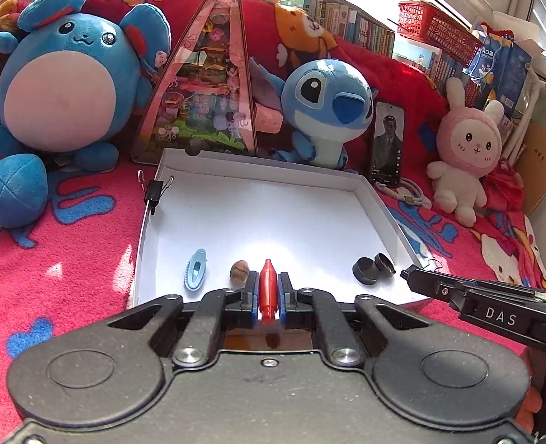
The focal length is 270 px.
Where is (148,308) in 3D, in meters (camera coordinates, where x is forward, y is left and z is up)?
(0.085, 0.044, -0.031)

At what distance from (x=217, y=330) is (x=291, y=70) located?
412mm

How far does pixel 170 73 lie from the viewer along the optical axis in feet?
0.843

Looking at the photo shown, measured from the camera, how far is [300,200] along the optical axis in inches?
14.17

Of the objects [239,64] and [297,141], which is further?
[297,141]

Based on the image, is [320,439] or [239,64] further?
[239,64]

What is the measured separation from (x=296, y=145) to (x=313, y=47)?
169 millimetres

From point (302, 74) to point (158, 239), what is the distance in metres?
0.275

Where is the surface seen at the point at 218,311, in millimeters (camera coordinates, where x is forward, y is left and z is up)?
(86, 18, -30)

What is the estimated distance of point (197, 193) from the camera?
30.8 cm

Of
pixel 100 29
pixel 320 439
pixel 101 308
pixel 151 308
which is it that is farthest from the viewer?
pixel 100 29

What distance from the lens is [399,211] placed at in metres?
0.430

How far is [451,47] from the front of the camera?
1.325 feet

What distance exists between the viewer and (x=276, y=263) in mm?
267

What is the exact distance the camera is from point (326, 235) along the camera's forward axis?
323 millimetres

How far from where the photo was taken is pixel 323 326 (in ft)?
0.252

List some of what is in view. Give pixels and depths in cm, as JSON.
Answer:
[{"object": "brown nut-like bead", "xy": [239, 271], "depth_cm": 22.8}, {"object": "upright phone", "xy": [387, 140], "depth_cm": 46.5}, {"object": "pink rabbit", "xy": [465, 148], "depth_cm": 43.5}, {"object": "light blue clip", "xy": [196, 274], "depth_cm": 22.1}, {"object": "white shallow box lid", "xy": [256, 166], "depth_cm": 35.1}, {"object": "pink triangular toy box", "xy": [206, 94], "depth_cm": 30.0}]

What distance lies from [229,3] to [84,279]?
306mm
